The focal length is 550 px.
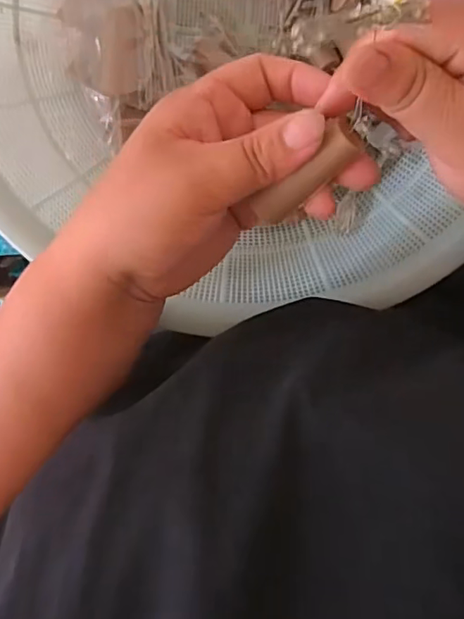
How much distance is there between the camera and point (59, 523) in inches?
8.40

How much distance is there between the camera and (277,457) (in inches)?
8.02

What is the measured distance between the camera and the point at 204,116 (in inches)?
8.50

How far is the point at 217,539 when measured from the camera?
0.618 feet

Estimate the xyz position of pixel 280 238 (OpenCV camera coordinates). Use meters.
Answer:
(0.032, -0.051, 0.358)

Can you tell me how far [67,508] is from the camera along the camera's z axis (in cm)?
21.5

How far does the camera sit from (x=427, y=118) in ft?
0.600

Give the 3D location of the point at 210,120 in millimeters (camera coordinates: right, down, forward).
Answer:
(-9, -80, 217)

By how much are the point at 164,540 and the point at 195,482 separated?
0.020 metres

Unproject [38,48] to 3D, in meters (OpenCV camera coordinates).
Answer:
(-0.121, -0.165, 0.320)

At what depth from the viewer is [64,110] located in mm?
343

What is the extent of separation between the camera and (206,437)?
21.6 centimetres

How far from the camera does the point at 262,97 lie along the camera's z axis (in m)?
0.229

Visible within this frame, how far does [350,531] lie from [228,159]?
133 mm

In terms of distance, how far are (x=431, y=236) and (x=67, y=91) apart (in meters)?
0.246

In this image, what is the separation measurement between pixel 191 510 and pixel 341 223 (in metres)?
0.208
